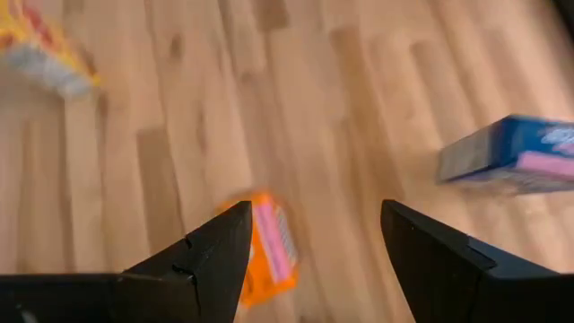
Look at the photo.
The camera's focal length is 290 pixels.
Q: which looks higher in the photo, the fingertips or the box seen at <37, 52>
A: In the photo, the box seen at <37, 52> appears higher than the fingertips.
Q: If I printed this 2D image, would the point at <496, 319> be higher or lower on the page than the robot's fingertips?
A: The point at <496, 319> is lower in the 2D image.
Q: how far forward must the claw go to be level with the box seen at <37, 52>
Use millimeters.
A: Around 216 millimeters forward.
